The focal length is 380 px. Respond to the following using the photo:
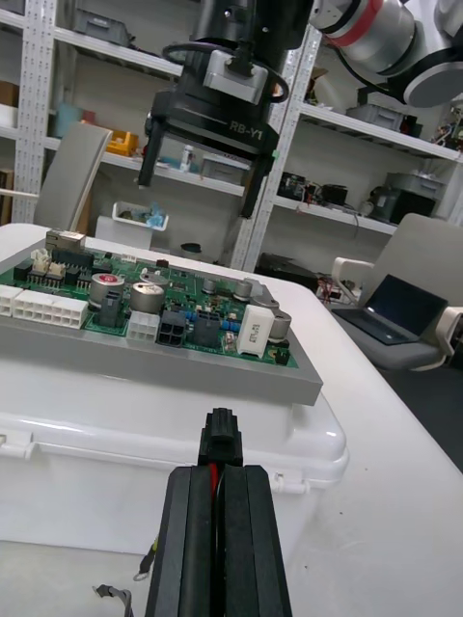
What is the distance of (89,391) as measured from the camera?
7.45 inches

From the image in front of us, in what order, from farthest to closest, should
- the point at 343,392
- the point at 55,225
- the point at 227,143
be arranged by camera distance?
the point at 55,225, the point at 343,392, the point at 227,143

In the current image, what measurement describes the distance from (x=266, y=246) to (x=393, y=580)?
277.5cm

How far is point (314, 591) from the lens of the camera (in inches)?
9.45

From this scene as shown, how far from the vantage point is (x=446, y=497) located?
0.358 metres

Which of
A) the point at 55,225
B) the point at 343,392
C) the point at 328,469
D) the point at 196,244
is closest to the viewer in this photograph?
the point at 328,469

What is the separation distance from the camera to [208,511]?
0.095 m

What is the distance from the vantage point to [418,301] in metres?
1.649

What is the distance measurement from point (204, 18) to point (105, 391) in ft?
1.018

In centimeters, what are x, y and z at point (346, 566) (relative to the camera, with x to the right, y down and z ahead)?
(8.3, 18.3, 26.3)

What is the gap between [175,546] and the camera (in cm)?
8.4

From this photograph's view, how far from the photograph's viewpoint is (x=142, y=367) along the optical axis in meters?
0.182

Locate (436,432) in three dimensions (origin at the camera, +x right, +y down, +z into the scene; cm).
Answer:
(95.9, 57.9, 172.9)

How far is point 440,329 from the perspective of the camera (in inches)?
60.12

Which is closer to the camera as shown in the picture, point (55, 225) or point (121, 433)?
point (121, 433)

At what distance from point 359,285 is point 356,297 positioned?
2.39 inches

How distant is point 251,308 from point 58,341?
0.095 meters

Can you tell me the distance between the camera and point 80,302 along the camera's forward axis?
0.633 feet

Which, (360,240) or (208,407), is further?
(360,240)

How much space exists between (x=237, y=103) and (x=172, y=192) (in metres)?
2.528

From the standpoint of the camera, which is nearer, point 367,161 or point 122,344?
point 122,344

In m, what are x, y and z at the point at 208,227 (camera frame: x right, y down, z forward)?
(-0.146, -0.601, 2.838)

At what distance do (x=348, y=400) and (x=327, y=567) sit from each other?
0.252 metres
